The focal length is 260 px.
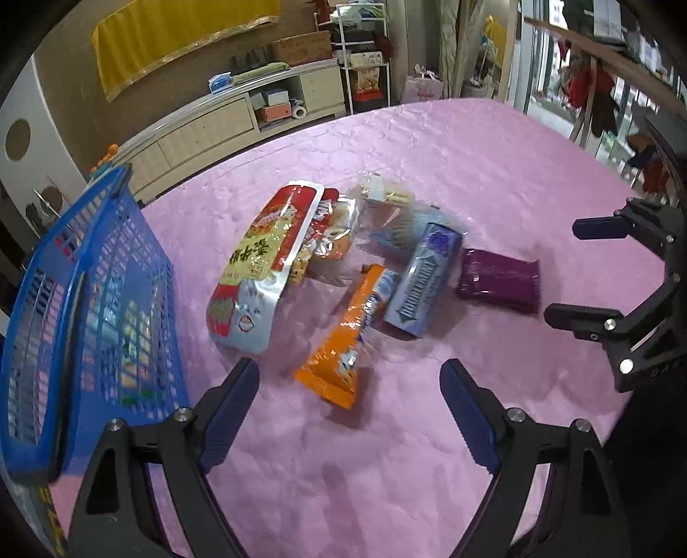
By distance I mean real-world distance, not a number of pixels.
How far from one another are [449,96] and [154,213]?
2.06 m

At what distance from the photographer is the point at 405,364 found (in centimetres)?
16.8

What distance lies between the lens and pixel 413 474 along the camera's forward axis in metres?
0.13

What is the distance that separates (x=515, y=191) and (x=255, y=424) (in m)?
0.35

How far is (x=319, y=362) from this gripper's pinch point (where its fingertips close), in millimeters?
22

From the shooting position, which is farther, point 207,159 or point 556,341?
point 207,159

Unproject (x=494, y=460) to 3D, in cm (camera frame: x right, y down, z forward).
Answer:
(4.4, 5.1, 5.7)

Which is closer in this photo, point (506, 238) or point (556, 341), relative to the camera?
point (556, 341)

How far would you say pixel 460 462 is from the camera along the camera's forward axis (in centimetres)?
12.5

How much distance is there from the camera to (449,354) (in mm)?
167

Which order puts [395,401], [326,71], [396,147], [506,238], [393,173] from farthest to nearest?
[326,71] → [396,147] → [393,173] → [506,238] → [395,401]

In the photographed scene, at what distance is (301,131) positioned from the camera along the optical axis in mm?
397

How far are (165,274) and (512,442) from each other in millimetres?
304

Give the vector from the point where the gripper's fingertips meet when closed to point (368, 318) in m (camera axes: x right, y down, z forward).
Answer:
(0.013, -0.016, 0.031)

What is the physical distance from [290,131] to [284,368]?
5.339 feet

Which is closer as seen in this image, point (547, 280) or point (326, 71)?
point (547, 280)

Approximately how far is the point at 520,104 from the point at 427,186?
6.073ft

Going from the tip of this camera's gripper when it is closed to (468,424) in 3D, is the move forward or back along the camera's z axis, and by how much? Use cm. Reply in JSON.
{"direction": "back", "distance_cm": 5.3}

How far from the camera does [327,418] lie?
15.3cm

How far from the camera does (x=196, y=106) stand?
38.17 inches

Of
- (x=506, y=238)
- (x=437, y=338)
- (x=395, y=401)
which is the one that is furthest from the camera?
(x=506, y=238)

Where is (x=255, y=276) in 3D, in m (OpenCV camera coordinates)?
(-0.062, -0.009, 0.170)

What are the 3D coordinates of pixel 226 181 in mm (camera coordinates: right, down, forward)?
(-179, -158, 334)

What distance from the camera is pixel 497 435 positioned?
0.06 meters

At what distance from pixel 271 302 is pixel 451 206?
201 millimetres

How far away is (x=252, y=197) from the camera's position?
29.7 cm

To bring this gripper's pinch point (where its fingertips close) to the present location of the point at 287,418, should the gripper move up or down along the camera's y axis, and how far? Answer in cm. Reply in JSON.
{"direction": "down", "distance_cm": 5.0}
